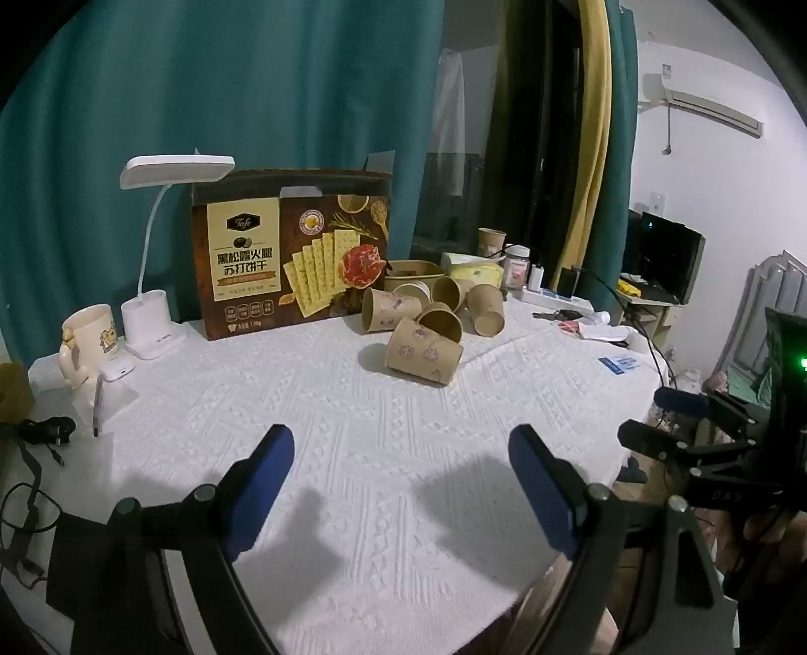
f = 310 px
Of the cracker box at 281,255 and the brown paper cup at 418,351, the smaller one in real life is the brown paper cup.
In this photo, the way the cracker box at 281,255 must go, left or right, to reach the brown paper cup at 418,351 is right.
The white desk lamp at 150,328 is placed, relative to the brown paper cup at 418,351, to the left in this shot.
